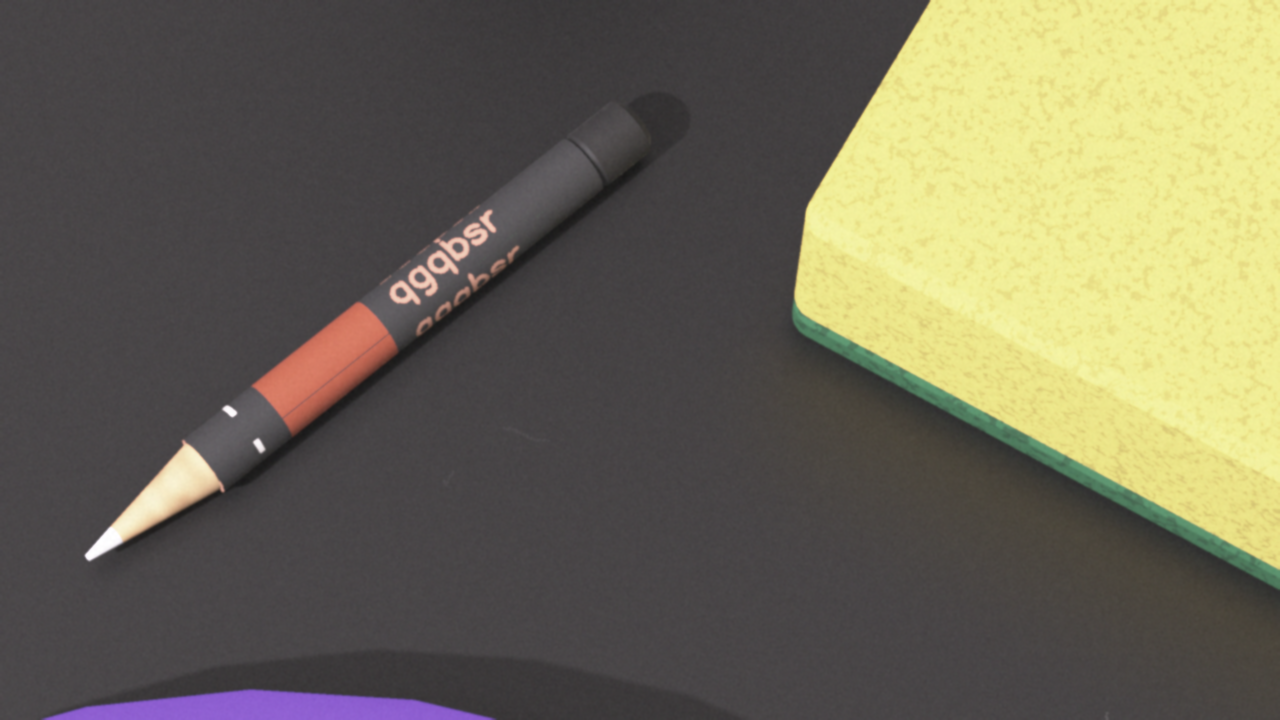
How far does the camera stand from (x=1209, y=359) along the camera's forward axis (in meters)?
0.514

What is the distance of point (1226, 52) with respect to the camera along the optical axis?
529 mm

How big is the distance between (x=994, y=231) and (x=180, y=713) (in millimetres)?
119

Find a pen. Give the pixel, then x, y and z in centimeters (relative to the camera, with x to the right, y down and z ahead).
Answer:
(389, 318), at (-3.3, -0.5, 54.6)

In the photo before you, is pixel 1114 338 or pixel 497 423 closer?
pixel 1114 338

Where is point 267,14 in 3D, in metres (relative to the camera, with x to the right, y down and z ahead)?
(-0.052, -0.048, 0.570)

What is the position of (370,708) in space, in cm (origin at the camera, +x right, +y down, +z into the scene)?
(-3.4, 4.4, 51.8)

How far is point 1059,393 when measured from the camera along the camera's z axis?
0.524m

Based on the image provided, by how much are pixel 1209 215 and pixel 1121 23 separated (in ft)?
0.093

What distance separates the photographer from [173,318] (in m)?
0.555

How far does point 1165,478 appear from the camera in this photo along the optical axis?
530mm

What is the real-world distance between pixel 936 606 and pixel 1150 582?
29 millimetres

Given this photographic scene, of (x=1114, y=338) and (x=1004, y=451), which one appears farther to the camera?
(x=1004, y=451)

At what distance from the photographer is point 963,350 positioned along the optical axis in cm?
52.9

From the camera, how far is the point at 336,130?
0.564 meters

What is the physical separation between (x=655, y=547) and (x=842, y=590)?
25 millimetres

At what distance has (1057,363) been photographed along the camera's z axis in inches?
20.31
